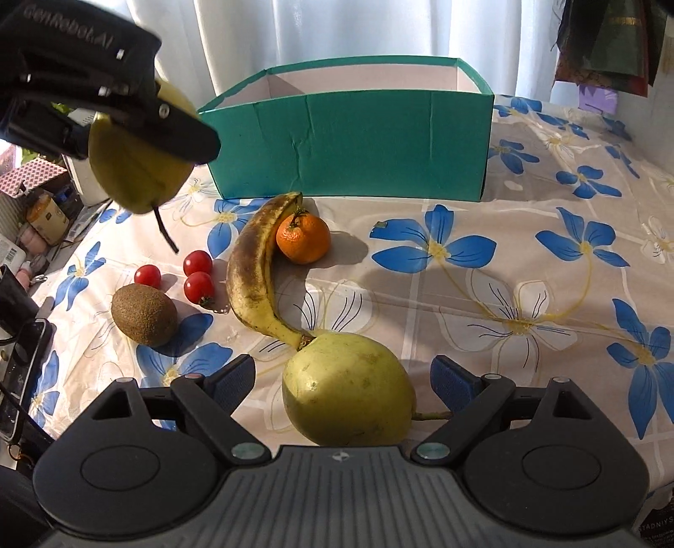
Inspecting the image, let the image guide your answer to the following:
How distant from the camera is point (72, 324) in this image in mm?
244

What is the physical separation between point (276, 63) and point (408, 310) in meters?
0.575

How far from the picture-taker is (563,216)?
0.255 m

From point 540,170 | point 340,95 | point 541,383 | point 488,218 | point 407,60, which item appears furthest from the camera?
point 407,60

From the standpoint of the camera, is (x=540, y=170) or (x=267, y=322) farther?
(x=540, y=170)

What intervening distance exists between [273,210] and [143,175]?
155 millimetres

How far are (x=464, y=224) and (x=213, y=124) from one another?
256mm

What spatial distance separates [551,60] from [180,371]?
0.797 metres

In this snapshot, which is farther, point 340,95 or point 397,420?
point 340,95

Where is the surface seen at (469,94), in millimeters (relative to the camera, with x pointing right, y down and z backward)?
(103, -152, -202)

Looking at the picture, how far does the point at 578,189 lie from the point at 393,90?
10.01 inches

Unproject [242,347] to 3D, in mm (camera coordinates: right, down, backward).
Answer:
(-68, 43, -208)

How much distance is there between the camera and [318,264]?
247mm

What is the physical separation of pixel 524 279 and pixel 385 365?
0.161 metres

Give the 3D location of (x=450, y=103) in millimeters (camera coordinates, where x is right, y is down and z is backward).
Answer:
(88, -146, -212)

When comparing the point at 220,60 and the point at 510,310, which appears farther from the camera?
the point at 220,60

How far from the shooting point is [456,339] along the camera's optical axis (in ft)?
0.630

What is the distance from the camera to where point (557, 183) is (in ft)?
0.959

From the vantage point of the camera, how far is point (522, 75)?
461 millimetres

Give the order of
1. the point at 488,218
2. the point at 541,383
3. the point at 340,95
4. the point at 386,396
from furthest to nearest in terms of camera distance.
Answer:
1. the point at 488,218
2. the point at 340,95
3. the point at 541,383
4. the point at 386,396

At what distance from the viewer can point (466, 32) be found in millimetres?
424

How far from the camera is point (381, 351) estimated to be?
0.125 m

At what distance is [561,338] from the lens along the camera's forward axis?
0.177 metres
